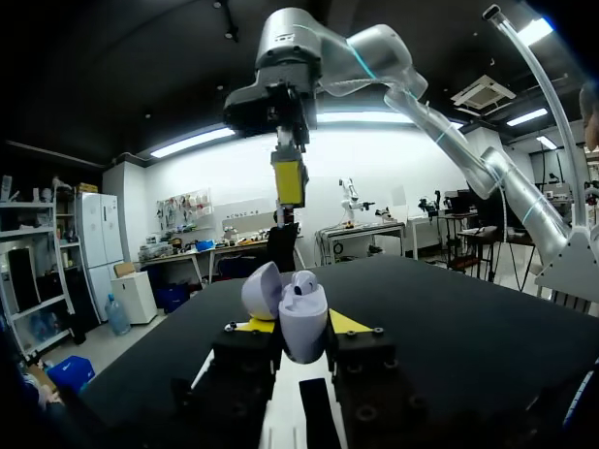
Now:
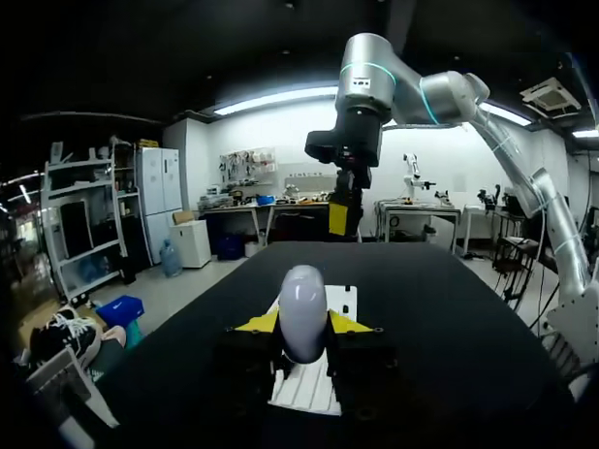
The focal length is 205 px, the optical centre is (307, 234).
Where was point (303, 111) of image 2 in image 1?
[236, 149]
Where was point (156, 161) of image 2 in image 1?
[96, 208]
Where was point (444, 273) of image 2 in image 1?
[414, 277]
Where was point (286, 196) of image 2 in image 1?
[225, 239]
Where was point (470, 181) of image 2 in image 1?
[409, 193]
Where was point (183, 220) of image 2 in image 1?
[125, 272]
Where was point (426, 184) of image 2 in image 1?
[366, 205]
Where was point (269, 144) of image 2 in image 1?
[205, 185]
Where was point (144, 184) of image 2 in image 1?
[85, 233]
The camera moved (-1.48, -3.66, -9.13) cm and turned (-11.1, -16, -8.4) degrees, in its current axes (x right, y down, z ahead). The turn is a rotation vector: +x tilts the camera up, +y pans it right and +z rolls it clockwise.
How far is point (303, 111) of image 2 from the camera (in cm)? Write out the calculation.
In image 1: (236, 149)
Lens distortion: too large to triangulate
Depth by eye: about 301.5 cm
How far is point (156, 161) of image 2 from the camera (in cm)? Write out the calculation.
In image 1: (96, 208)
Lens distortion: too large to triangulate
Depth by eye: about 247.6 cm
